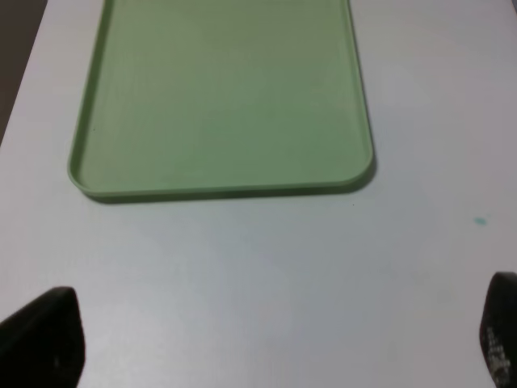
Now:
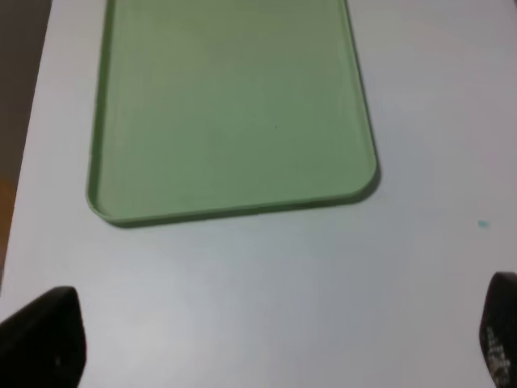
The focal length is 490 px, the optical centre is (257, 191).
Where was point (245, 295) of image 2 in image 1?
[228, 278]
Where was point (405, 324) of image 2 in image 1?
[397, 316]
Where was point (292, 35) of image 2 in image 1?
[292, 30]
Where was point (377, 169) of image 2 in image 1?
[373, 160]
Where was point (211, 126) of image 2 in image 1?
[204, 109]
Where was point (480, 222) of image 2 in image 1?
[477, 218]
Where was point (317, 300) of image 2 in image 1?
[304, 286]
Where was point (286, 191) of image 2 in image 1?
[278, 176]
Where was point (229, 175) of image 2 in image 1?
[219, 157]
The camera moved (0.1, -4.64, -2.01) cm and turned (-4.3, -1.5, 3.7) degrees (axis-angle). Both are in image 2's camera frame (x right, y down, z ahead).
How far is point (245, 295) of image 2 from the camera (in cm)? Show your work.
In image 1: (228, 278)
Lens distortion: small
With the camera's turn undone = (228, 278) rotated by (4.3, 1.5, -3.7) degrees = (246, 242)
Disparity in y = 242 − 295 = -53 px
Pixels from centre = 242 − 191 = 51 px
Depth = (focal length × move down − pixels from centre × move ahead) / disparity = (490 × (-4.64) − 51 × (-2.01)) / (-53) = (-2273.6 − (-102.51)) / (-53) = -2171.09 / (-53) = 41.0 cm
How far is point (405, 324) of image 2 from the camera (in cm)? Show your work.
In image 1: (397, 316)
Lens distortion: small
With the camera's turn undone = (397, 316) rotated by (4.3, 1.5, -3.7) degrees = (415, 269)
Disparity in y = 269 − 324 = -55 px
Pixels from centre = 269 − 191 = 78 px
Depth = (focal length × move down − pixels from centre × move ahead) / disparity = (490 × (-4.64) − 78 × (-2.01)) / (-55) = (-2273.6 − (-156.78)) / (-55) = -2116.82 / (-55) = 38.5 cm
